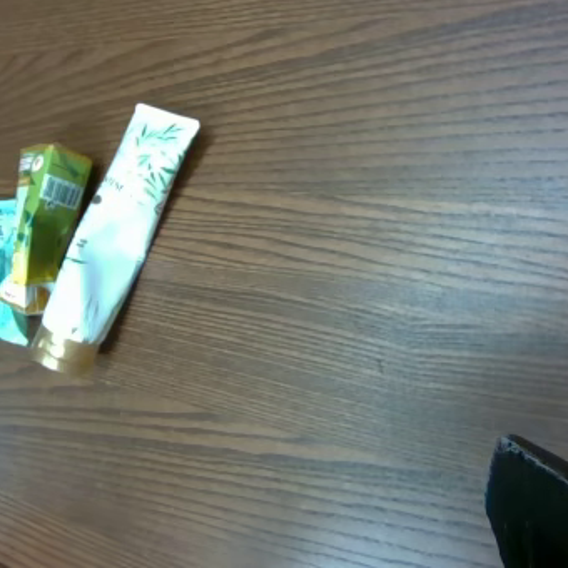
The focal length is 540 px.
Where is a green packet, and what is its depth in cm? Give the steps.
Pixel: (57, 166)
Opposite edges: (46, 283), (57, 145)
Span in the image = √((57 - 46)² + (283 - 145)²) = 138 px
Real span ≈ 10.8 cm
Distance from the camera = focal length · real span / span in the image = 540 · 10.8 / 138 = 42.3 cm
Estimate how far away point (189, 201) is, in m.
0.419
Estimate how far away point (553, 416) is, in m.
0.301
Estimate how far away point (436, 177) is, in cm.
33.8
